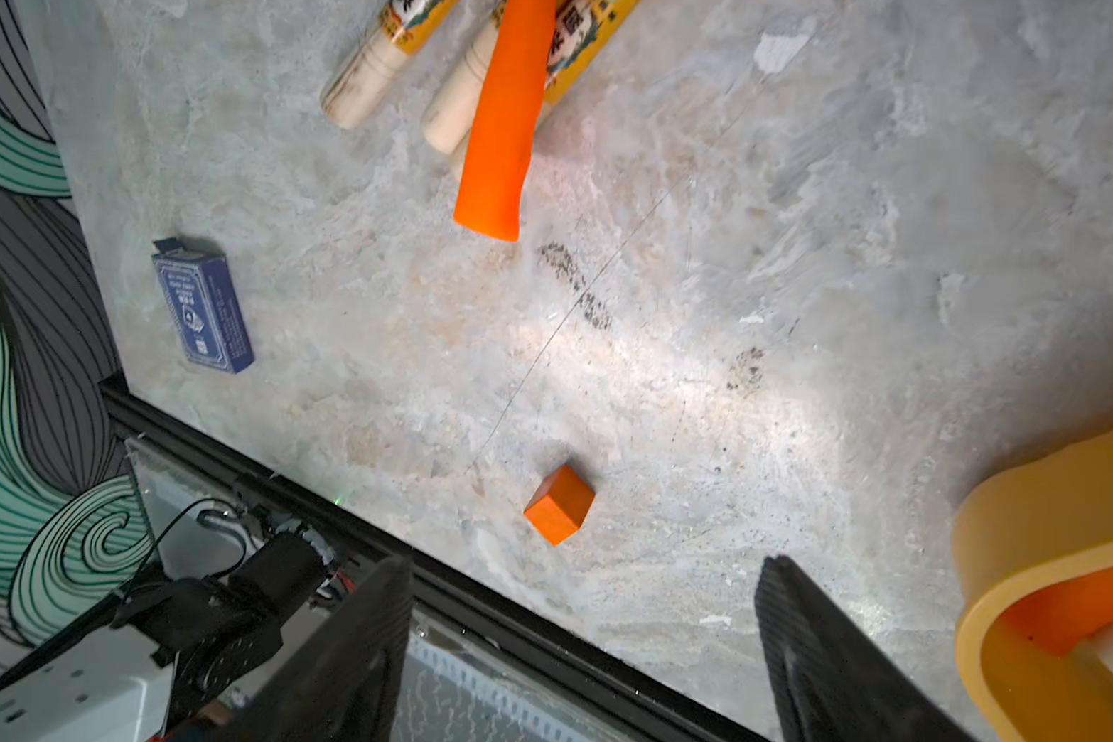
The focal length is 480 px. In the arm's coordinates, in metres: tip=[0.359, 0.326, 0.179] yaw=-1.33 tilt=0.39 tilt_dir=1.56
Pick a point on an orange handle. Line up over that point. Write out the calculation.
Orange handle: at (514, 75)
Going straight down, the gripper lands at: (703, 296)
Gap right in the image ~ -0.081 m
Gap up in the image ~ 0.095 m
Image right, in the arm's axes = (cos(yaw), sin(yaw)) = (cos(-1.33), sin(-1.33)) = (0.238, -0.971)
Image up, in the arm's axes = (-sin(yaw), cos(yaw)) = (0.971, 0.238)
Move = gap right * image right + gap up * image up = -0.081 * (0.238, -0.971) + 0.095 * (0.971, 0.238) = (0.073, 0.101) m
New position = tip + move = (0.359, 0.326) + (0.073, 0.101) = (0.432, 0.427) m
Length of the move = sqrt(0.073**2 + 0.101**2) = 0.125 m
Lined up already (within 0.02 m)? 0.125 >= 0.02, so no
